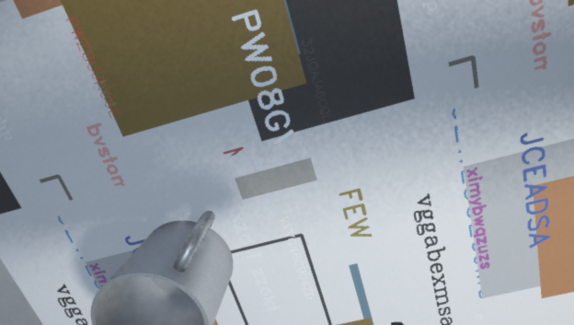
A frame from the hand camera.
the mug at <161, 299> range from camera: 34 centimeters
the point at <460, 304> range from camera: 34 centimeters
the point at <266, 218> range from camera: 33 centimeters
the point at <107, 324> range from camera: 28 centimeters
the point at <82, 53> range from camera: 30 centimeters
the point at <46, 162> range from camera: 33 centimeters
